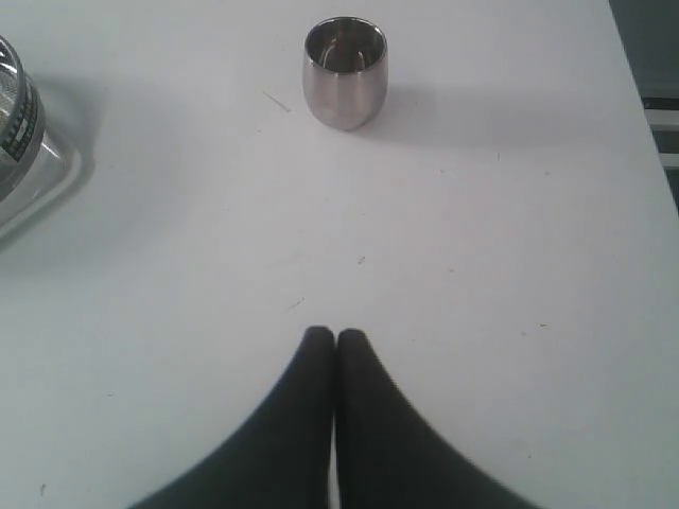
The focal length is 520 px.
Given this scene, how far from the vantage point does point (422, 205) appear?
434 millimetres

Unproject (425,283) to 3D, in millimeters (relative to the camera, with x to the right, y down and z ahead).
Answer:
(67, 39, 399)

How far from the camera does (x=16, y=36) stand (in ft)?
1.789

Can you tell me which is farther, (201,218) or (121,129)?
(121,129)

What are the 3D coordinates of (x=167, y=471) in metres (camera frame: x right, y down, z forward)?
(-0.109, 0.153, 0.338)

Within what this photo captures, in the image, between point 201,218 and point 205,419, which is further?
point 201,218

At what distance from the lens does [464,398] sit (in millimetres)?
357

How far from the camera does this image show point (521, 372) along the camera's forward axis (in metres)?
0.364

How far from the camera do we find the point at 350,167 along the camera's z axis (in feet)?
1.492

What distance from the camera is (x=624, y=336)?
0.376 m

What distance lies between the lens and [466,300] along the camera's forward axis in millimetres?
391

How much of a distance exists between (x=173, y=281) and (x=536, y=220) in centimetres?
29.1

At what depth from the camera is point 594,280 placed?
0.397 metres

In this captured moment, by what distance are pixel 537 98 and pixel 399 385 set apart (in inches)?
11.83

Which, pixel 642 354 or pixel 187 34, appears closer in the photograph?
pixel 642 354

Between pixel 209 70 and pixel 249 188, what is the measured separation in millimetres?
150

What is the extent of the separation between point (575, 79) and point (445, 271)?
0.247 meters
